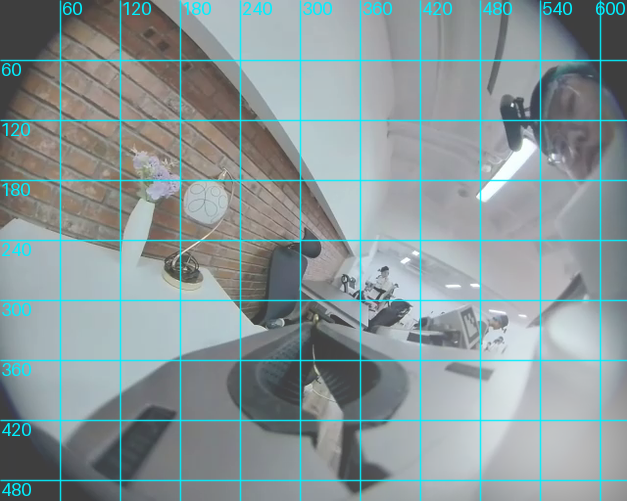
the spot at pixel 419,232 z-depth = 2.64 m
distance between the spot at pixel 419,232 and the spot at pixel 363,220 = 1.46 m
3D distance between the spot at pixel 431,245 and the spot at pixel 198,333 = 3.49 m
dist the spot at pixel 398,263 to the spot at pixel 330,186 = 4.99 m
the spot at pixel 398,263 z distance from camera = 4.90 m
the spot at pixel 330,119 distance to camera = 0.65 m
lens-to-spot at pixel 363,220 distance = 2.21 m
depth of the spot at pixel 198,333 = 0.29 m
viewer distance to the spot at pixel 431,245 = 2.52 m
